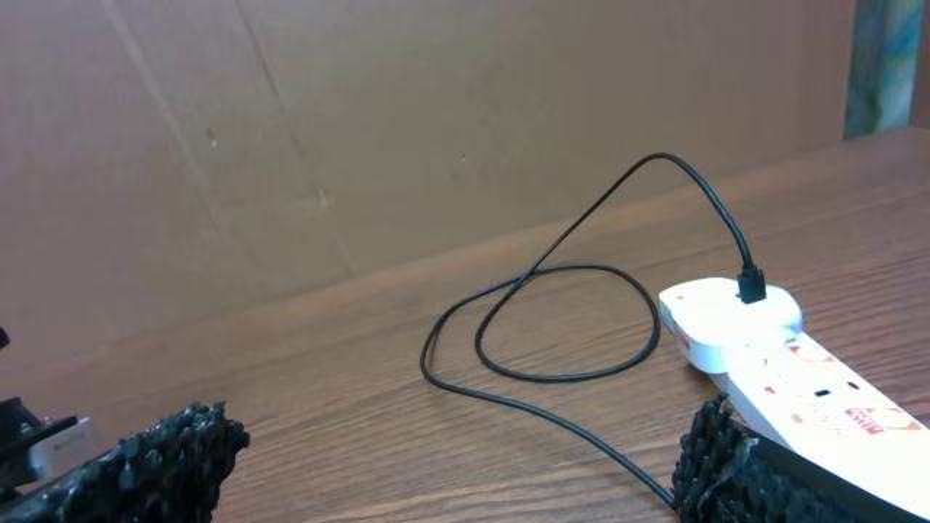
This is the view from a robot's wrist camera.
To grasp the connector at <750, 278>, the jaws have to slide right.
The distance separating the white adapter at <805, 401> from the fingertips is 0.250 m.
The connector at <750, 278> has a depth from the camera of 0.292 m.
